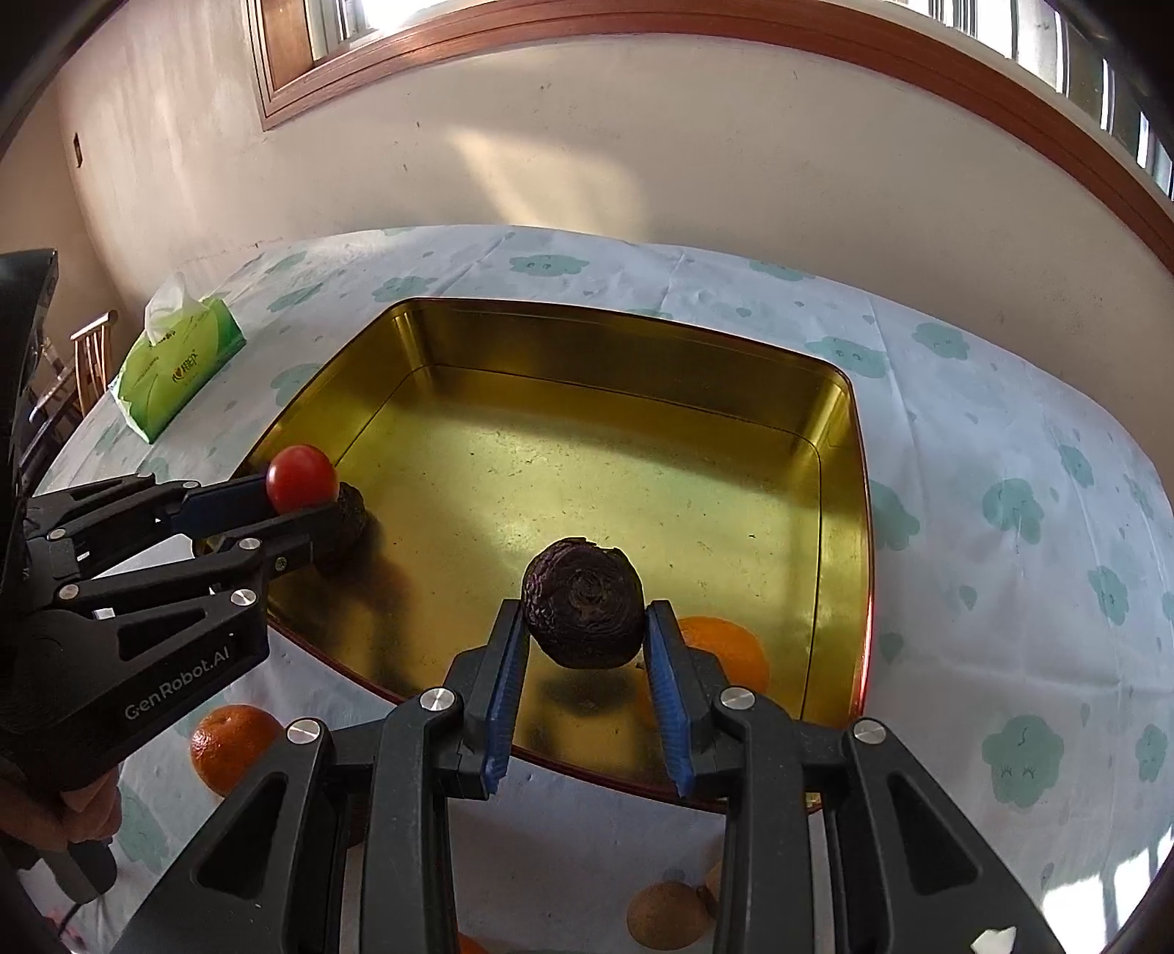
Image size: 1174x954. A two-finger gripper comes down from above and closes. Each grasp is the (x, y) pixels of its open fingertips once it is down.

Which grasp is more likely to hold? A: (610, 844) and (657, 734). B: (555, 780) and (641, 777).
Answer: A

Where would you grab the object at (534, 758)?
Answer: [[583, 818], [610, 739]]

